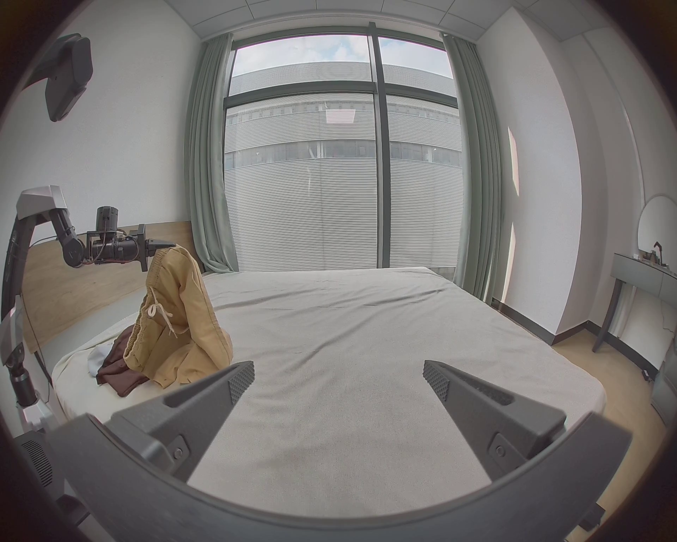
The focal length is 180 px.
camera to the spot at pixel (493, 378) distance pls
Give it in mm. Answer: 349 millimeters
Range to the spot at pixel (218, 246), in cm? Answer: 137.8 centimeters
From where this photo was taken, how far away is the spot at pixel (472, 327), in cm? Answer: 59.6 centimeters
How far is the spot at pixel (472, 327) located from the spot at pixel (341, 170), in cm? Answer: 145.5 centimeters
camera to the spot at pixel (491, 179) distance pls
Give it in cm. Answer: 118.8 centimeters
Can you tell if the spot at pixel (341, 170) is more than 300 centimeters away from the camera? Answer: Nope
